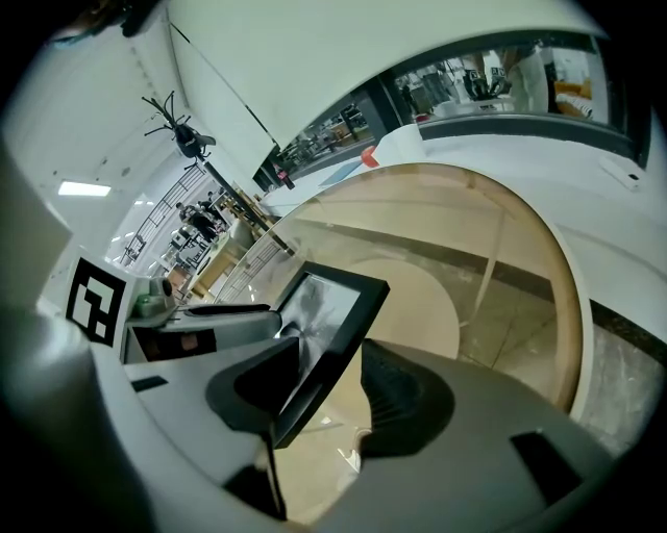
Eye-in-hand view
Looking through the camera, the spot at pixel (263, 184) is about two hundred forty-four centimetres away.
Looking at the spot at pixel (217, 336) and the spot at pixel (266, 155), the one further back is the spot at pixel (266, 155).
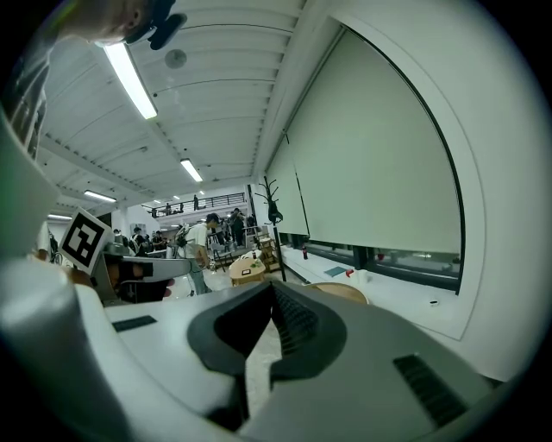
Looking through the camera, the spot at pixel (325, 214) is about one hundred fifty centimetres away.
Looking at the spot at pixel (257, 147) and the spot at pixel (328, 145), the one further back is the spot at pixel (257, 147).
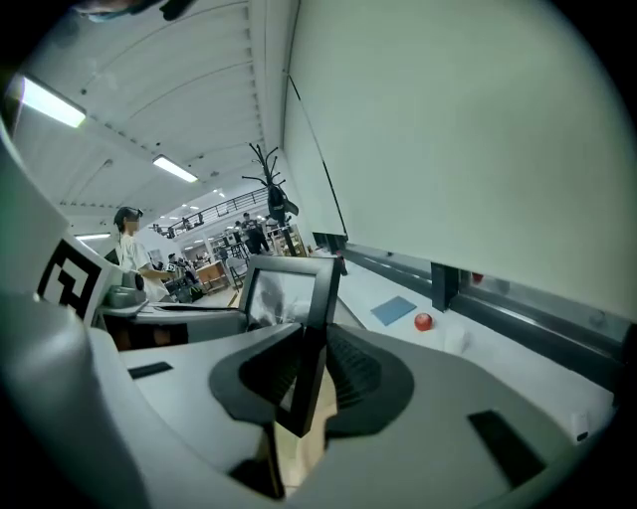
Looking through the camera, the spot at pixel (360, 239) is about one hundred nine centimetres away.
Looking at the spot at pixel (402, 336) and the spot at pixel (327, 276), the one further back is the spot at pixel (402, 336).
